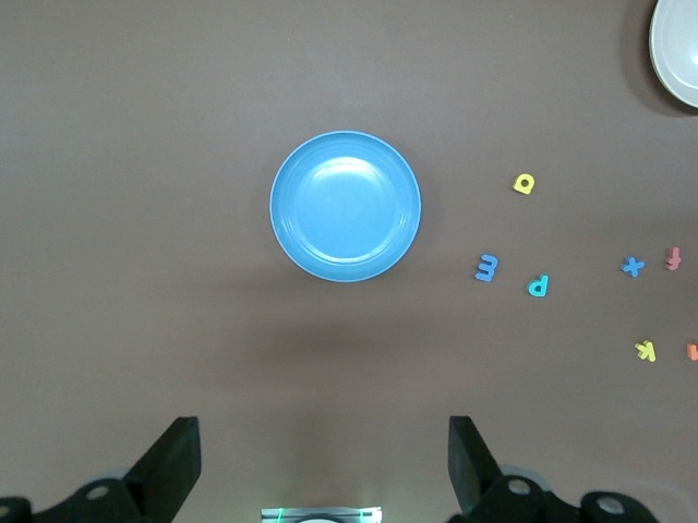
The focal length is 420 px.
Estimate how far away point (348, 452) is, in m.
0.663
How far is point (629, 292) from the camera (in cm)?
61.7
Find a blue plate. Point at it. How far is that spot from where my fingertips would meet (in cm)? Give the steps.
Where the fingertips would meet: at (325, 425), depth ≈ 16.4 cm
Blue plate: at (345, 206), depth ≈ 57.3 cm
Ahead = object depth − fingertip depth = 57.3 − 16.4 = 40.9 cm
Right of the fingertips ≈ 0.1 cm
Down from the fingertips ≈ -14.3 cm
Total distance = √(ahead² + right² + down²) = √(40.9² + 0.1² + (-14.3)²) = 43.3 cm
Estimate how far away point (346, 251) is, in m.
0.584
